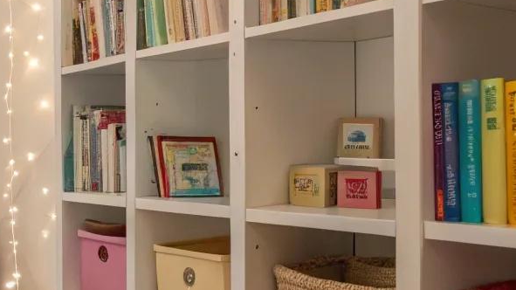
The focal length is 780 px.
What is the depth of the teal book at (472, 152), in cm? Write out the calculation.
Opposite edges: (469, 81), (471, 224)
Physical size ≈ 22.5 cm
Apparent size = sqrt((471 - 469)^2 + (224 - 81)^2) = 143 px
Depth = focal length * physical size / apparent size = 780 * 22.5 / 143 = 122.7 cm
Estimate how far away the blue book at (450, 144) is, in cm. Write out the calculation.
Opposite edges: (449, 82), (451, 222)
Physical size ≈ 22.3 cm
Apparent size = sqrt((451 - 449)^2 + (222 - 82)^2) = 140 px
Depth = focal length * physical size / apparent size = 780 * 22.3 / 140 = 124.2 cm
